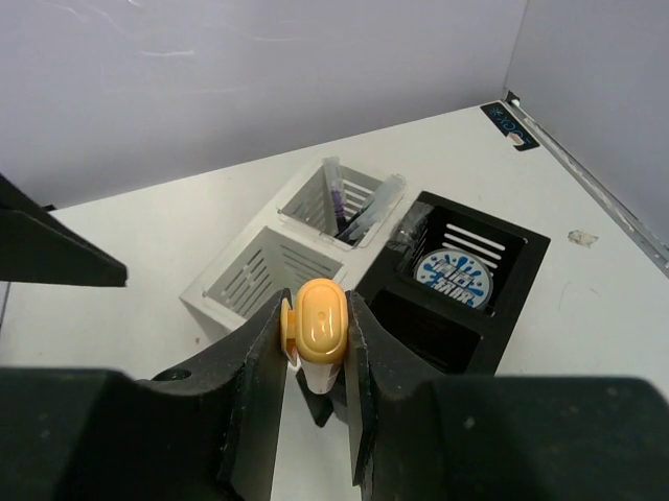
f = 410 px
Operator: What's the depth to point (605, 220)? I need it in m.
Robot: 0.478 m
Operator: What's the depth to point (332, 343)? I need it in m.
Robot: 0.106 m
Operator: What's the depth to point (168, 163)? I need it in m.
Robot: 0.594 m
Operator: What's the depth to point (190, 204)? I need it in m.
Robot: 0.535 m
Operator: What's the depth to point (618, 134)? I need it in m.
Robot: 0.488 m
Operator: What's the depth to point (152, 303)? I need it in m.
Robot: 0.450 m
